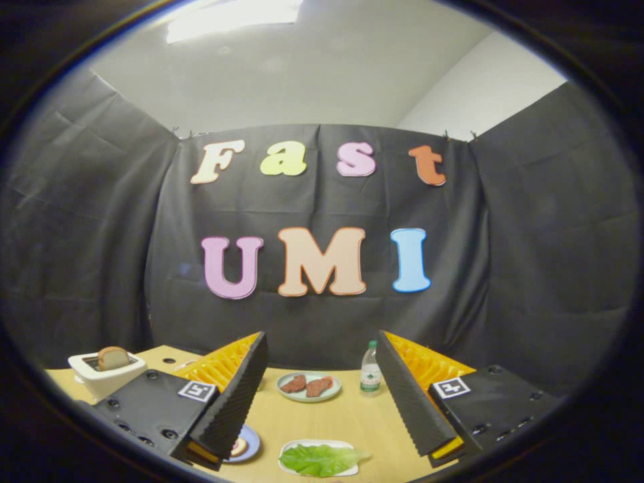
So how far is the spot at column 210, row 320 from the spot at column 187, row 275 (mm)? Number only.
264
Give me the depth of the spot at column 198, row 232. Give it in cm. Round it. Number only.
95
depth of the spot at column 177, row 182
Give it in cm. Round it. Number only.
101
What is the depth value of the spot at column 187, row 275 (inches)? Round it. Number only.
35
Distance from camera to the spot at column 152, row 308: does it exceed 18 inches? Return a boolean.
True
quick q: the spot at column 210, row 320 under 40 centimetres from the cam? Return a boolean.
False
